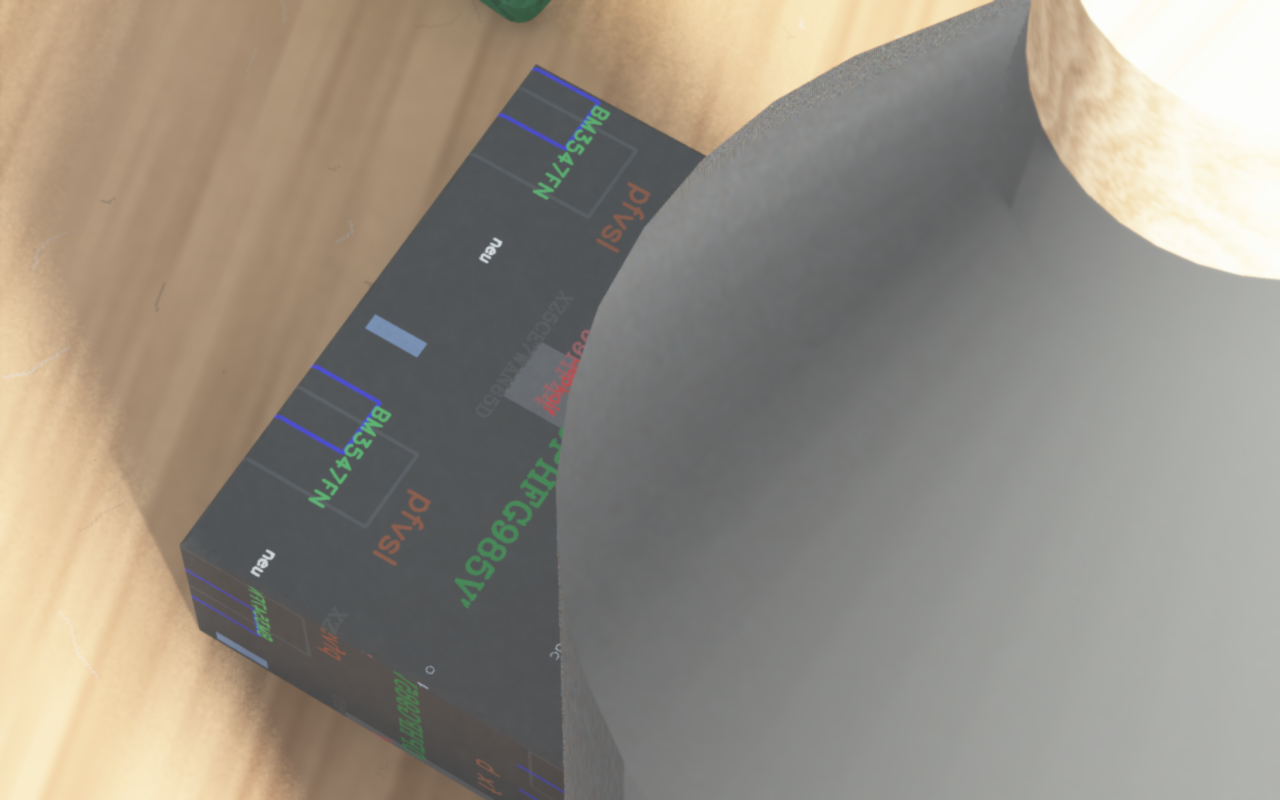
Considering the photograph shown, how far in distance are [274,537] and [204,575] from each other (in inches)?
0.47

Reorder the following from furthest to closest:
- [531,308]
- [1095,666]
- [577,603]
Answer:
[531,308]
[577,603]
[1095,666]

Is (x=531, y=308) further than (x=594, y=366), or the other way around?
(x=531, y=308)

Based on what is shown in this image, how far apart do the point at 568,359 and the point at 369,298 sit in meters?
0.028

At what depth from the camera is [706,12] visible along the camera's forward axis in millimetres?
584

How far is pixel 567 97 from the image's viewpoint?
54.3cm

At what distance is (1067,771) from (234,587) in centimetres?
26.9

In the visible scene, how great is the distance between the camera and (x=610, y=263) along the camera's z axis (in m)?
0.531

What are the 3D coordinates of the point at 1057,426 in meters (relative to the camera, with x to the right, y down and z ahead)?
(0.026, 0.002, 0.244)

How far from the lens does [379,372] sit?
0.523 meters

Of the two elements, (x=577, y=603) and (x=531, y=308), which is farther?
(x=531, y=308)

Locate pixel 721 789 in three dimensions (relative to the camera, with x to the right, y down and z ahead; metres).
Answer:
(0.006, 0.027, 0.275)

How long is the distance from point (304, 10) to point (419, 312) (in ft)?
0.248

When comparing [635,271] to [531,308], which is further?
[531,308]

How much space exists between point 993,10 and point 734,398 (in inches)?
1.25

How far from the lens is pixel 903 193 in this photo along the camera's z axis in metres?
0.254

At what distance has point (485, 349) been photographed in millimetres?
525

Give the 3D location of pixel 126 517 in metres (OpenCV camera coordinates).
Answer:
(-0.071, 0.016, 0.546)

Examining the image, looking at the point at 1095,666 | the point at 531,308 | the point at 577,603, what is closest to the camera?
the point at 1095,666

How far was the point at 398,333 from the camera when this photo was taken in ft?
1.726

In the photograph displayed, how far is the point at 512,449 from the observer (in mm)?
518

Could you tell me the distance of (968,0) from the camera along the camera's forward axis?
58.5 cm

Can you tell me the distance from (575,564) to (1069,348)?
0.188 ft
